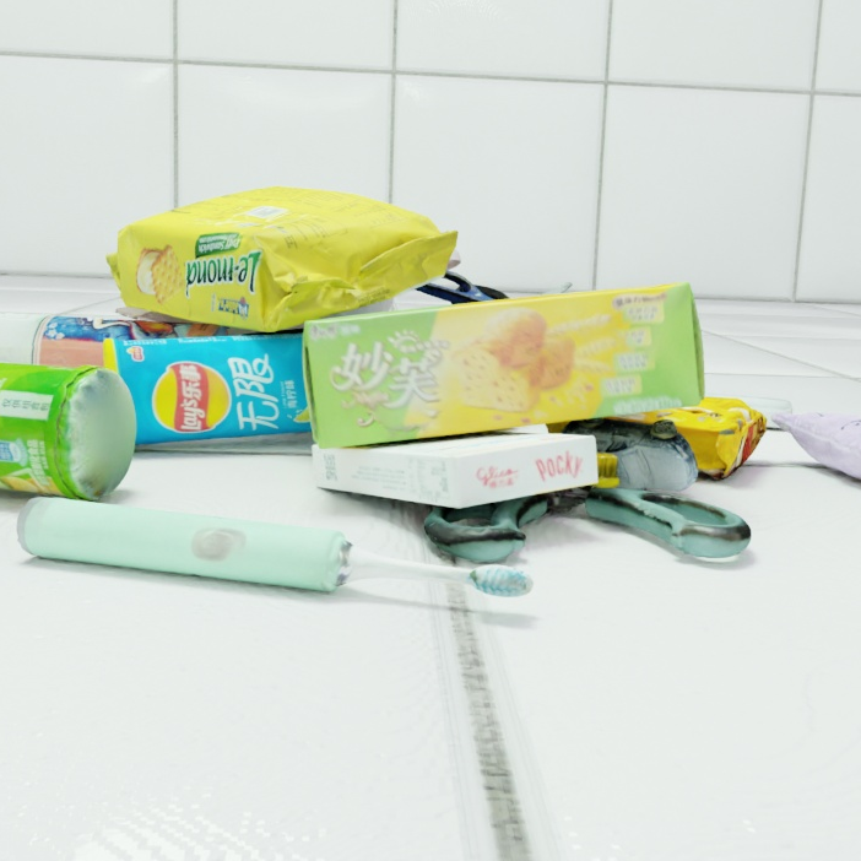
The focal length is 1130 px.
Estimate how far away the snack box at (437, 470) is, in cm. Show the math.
Edge pixels: (314, 481), (598, 463)
Actual size ≈ 15.1 cm
Size in pixels = √((598 − 314)² + (481 − 463)²) = 285 px
Distance from the camera = focal length × actual size / size in pixels = 1130 × 15.1 / 285 = 59.9 cm
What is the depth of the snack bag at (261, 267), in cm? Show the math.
Edge pixels: (121, 298), (454, 232)
Actual size ≈ 24.9 cm
Size in pixels = √((454 − 121)² + (298 − 232)²) = 339 px
Distance from the camera = focal length × actual size / size in pixels = 1130 × 24.9 / 339 = 83.0 cm
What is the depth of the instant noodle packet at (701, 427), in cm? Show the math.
Edge pixels: (551, 431), (739, 399)
Actual size ≈ 12.7 cm
Size in pixels = √((739 − 551)² + (431 − 399)²) = 191 px
Distance from the camera = focal length × actual size / size in pixels = 1130 × 12.7 / 191 = 75.1 cm
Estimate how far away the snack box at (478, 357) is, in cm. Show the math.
Edge pixels: (306, 387), (700, 344)
Actual size ≈ 23.2 cm
Size in pixels = √((700 − 306)² + (387 − 344)²) = 396 px
Distance from the camera = focal length × actual size / size in pixels = 1130 × 23.2 / 396 = 66.2 cm
